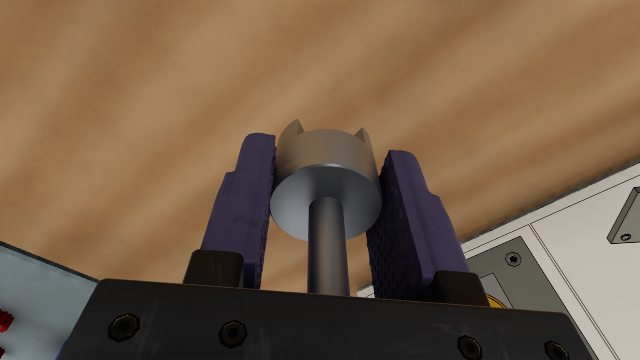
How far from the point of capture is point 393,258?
0.104 metres

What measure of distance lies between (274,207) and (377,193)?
0.036 m

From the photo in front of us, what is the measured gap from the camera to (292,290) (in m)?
0.332

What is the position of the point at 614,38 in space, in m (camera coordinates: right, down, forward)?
(0.150, -0.072, 0.173)

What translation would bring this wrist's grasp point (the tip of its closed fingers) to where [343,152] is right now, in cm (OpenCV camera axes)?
(0.6, -0.9, -1.9)

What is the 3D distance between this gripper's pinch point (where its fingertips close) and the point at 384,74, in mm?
85

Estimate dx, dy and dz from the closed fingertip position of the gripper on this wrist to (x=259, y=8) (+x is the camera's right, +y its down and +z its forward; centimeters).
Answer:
(-3.1, -8.2, 3.1)

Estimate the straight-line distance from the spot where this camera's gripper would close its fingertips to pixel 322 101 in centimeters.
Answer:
7.8

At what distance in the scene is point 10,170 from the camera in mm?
227

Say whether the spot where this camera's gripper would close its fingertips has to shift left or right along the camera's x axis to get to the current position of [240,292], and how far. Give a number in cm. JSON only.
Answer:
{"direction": "left", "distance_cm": 1.7}

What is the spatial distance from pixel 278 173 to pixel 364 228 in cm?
3.8

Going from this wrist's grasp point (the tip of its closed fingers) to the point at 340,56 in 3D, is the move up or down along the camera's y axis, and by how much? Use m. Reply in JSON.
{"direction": "up", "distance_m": 0.065}

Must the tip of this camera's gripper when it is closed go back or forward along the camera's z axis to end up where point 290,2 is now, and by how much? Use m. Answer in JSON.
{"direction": "forward", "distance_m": 0.029}

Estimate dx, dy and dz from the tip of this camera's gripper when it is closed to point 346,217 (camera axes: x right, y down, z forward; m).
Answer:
(0.008, 0.013, -0.009)

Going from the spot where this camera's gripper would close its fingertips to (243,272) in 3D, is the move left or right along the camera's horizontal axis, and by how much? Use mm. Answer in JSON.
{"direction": "left", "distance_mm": 20}

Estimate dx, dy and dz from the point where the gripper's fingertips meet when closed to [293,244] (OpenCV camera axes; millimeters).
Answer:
(-24, 53, 152)

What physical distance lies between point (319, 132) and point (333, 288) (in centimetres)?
5.4

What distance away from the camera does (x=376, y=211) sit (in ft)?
0.395

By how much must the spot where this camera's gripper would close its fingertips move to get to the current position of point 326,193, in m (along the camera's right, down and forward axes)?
(0.000, 0.004, -0.017)

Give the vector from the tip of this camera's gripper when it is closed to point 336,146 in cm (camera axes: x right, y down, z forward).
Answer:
(0.4, -1.2, -1.8)
